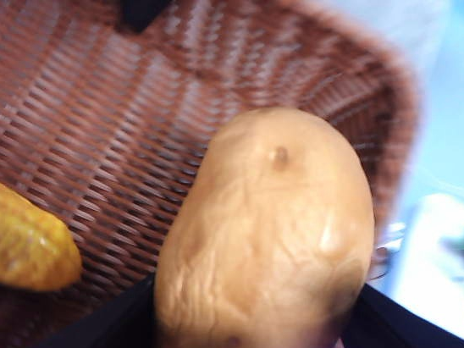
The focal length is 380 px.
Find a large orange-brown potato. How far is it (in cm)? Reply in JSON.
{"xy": [267, 254], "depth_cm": 8.3}
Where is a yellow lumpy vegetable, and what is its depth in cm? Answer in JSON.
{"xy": [18, 245], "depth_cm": 19.3}
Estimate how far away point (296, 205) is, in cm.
8.6
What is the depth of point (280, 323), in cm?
8.5
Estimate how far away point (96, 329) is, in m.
0.09
